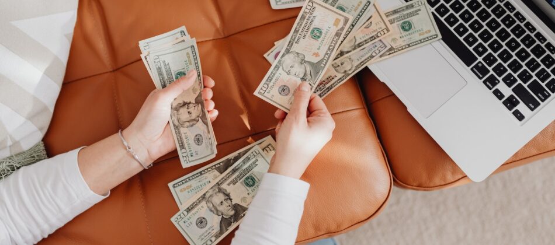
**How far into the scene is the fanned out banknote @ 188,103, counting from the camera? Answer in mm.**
approx. 610 mm

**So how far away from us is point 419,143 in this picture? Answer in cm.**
approx. 60.5 cm

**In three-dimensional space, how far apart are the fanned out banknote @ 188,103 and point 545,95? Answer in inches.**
approx. 16.3 in

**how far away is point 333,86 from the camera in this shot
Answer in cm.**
approx. 61.9 cm

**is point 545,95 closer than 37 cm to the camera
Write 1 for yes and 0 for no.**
0

